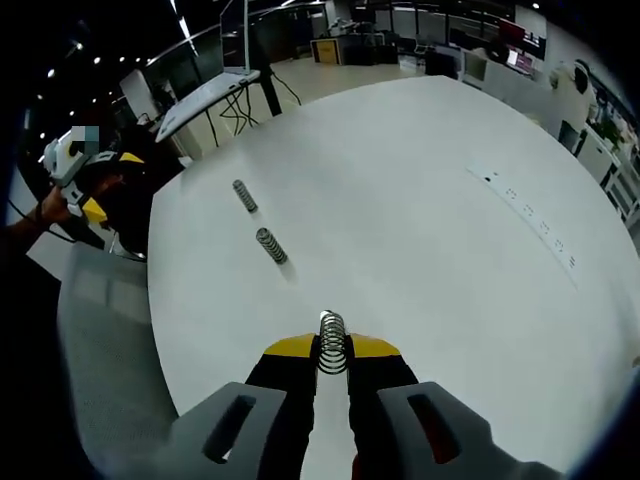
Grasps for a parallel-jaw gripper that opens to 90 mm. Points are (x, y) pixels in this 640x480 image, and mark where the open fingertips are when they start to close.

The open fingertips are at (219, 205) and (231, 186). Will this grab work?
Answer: No

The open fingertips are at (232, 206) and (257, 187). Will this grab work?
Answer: Yes

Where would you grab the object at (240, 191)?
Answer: [[240, 207], [251, 189]]

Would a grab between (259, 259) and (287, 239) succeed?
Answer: Yes

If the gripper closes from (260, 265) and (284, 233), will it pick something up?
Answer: Yes

